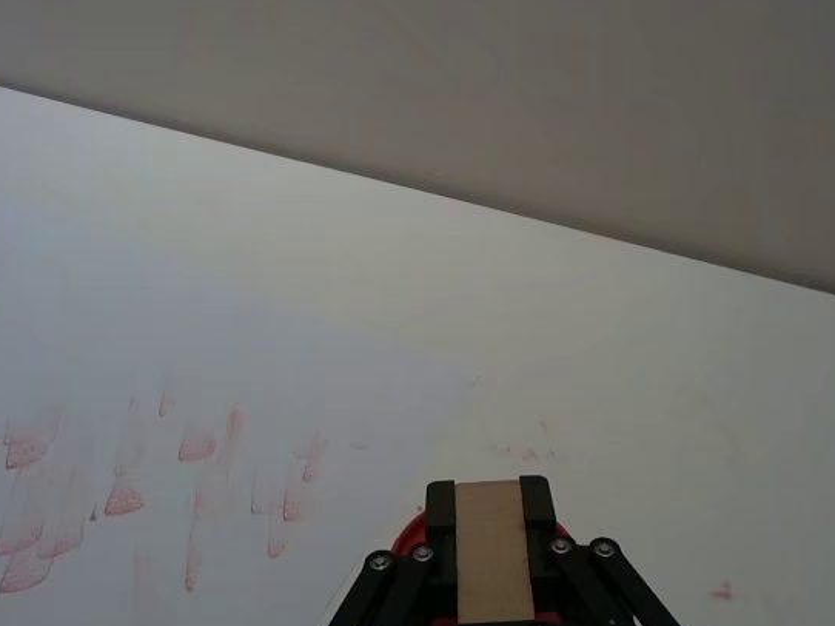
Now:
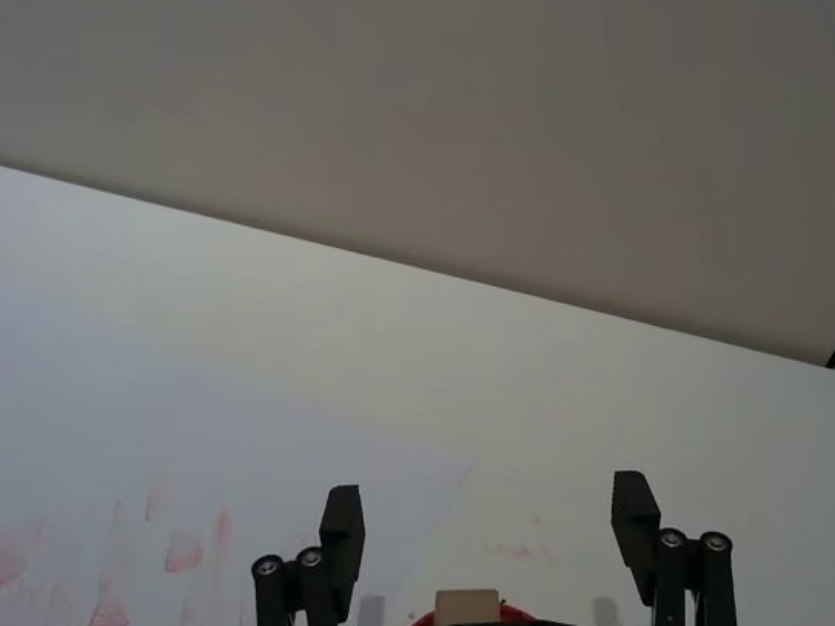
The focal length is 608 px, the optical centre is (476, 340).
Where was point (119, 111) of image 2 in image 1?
[122, 27]
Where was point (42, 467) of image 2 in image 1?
[56, 365]
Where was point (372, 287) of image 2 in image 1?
[380, 207]
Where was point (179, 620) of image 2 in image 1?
[193, 504]
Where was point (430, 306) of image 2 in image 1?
[439, 226]
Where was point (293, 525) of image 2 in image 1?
[304, 423]
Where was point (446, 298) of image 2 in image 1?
[455, 219]
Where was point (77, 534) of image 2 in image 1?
[92, 425]
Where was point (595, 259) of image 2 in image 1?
[606, 184]
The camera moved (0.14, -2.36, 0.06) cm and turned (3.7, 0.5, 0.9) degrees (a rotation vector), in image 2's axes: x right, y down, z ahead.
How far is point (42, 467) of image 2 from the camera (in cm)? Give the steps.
In image 1: (56, 365)
Lens distortion: small
Without the rotation = (56, 365) rotated by (-3.7, -0.5, -0.9) degrees = (47, 411)
Shift in y = 411 − 467 = -56 px
Pixels from centre = 411 − 340 = 71 px
Depth = (focal length × move down − pixels from centre × move ahead) ÷ shift = (608 × (-2.36) − 71 × 0.06) ÷ (-56) = (-1434.88 − 4.26) ÷ (-56) = -1439.14 ÷ (-56) = 25.7 cm
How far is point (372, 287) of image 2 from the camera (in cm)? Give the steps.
In image 1: (380, 207)
Lens distortion: small
Without the rotation = (380, 207) rotated by (-3.7, -0.5, -0.9) degrees = (374, 249)
Shift in y = 249 − 287 = -38 px
Pixels from centre = 249 − 340 = -91 px
Depth = (focal length × move down − pixels from centre × move ahead) ÷ shift = (608 × (-2.36) − (-91) × 0.06) ÷ (-38) = (-1434.88 − (-5.46)) ÷ (-38) = -1429.42 ÷ (-38) = 37.6 cm
